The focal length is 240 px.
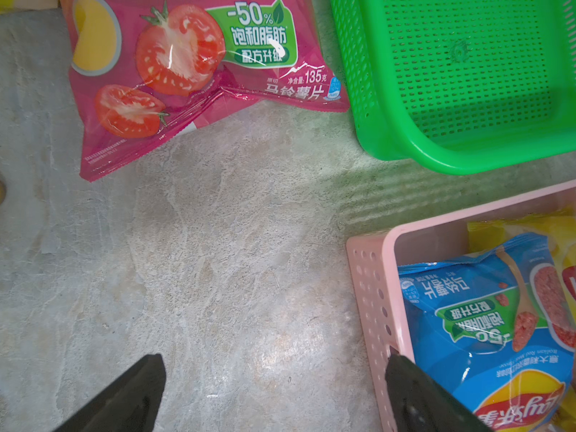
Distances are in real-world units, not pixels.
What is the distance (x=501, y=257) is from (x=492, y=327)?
0.062m

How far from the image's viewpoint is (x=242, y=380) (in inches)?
8.75

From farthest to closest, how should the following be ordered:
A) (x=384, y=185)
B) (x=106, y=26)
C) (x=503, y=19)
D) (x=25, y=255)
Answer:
(x=503, y=19) → (x=384, y=185) → (x=25, y=255) → (x=106, y=26)

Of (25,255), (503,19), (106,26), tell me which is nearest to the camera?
(106,26)

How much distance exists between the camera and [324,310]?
0.246 m

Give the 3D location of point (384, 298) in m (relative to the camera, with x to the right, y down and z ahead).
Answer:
(0.076, 0.062, 0.195)

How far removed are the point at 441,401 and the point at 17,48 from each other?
0.347m

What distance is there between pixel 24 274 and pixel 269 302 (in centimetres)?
20.6

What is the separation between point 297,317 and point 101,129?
0.215 meters

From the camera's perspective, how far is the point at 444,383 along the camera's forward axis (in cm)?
19.3

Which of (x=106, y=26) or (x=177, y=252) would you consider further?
(x=177, y=252)

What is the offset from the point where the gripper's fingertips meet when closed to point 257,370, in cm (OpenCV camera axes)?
(-2.5, 8.5, 13.3)

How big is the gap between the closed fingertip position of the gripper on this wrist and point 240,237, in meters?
0.148

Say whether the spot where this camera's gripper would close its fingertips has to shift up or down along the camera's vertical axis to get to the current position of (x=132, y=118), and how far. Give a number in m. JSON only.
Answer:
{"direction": "up", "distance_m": 0.113}

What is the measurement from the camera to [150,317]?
20.6cm

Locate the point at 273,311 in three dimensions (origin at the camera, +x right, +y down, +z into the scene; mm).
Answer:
(-16, 88, 233)

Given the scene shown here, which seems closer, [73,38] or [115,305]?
[73,38]

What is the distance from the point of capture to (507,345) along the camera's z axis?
0.197 m

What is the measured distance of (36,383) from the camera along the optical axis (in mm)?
183

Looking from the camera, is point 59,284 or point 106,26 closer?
point 106,26

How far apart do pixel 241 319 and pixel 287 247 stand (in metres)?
0.078

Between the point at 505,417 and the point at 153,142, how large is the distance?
348 mm

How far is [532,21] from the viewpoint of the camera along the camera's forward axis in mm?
341

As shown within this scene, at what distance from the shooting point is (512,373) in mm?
196

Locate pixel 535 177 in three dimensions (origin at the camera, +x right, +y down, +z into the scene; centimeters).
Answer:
(32.0, -4.6, 33.0)

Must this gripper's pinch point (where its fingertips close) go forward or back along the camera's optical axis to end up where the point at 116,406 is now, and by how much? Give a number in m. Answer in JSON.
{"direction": "back", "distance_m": 0.030}

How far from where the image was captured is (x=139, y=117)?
0.518 ft
